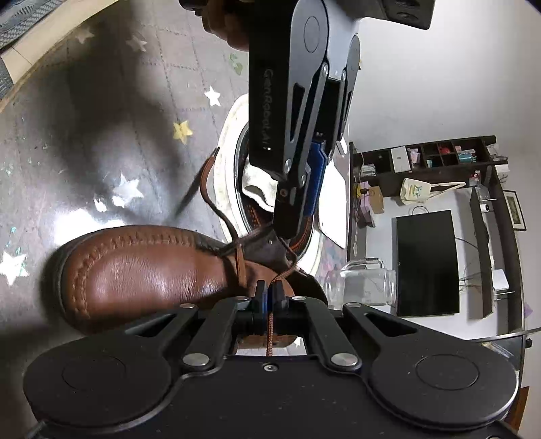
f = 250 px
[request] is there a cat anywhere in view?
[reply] no, there's no cat in view.
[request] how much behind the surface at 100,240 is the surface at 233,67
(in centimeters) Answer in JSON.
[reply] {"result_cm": 15.6}
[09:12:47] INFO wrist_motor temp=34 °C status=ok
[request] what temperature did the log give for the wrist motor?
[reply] the log gave 34 °C for the wrist motor.
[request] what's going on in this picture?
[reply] a robot gripper is holding onto the lace area of a brown leather shoe on a grey surface with stars on it, with a tv and shelves in the background.
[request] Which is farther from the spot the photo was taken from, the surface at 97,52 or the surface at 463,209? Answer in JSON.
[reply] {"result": "surface at 463,209"}
